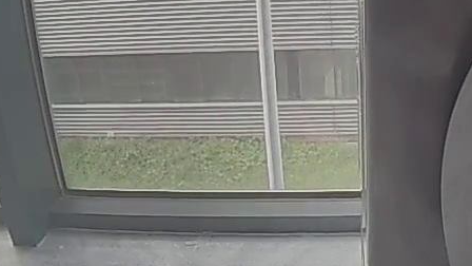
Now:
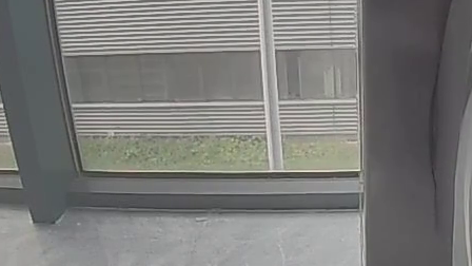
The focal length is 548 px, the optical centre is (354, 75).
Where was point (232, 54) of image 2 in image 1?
[230, 54]
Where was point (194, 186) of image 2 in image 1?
[185, 206]
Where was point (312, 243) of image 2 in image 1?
out of view
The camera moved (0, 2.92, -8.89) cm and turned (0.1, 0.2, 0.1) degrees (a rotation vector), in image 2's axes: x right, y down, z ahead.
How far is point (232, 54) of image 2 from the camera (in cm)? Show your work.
In image 1: (230, 54)
Lens distortion: small
Without the rotation = (230, 54) rotated by (-0.1, -0.2, -0.1) degrees = (228, 55)
Shift in x = 228 - 232 = -4 px, too small to triangulate
Depth ~ 119.6 cm
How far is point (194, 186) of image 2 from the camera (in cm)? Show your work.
In image 1: (185, 206)
Lens distortion: too large to triangulate
Depth ~ 125.0 cm
